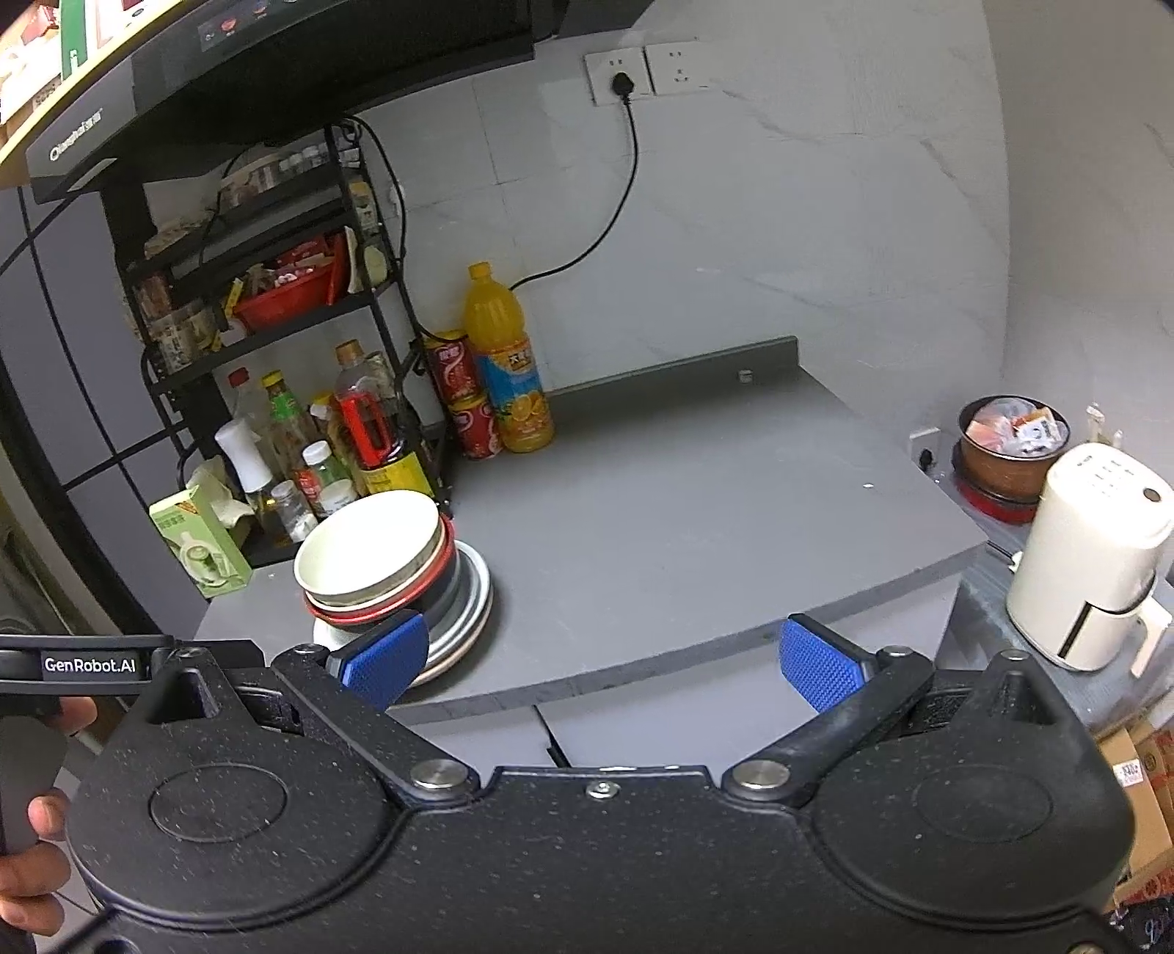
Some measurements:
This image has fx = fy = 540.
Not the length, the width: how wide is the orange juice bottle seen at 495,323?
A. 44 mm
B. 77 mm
B
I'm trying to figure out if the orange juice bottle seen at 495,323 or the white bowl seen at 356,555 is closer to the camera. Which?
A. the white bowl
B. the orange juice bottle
A
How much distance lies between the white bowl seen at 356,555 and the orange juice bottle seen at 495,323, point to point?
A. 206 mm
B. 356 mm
B
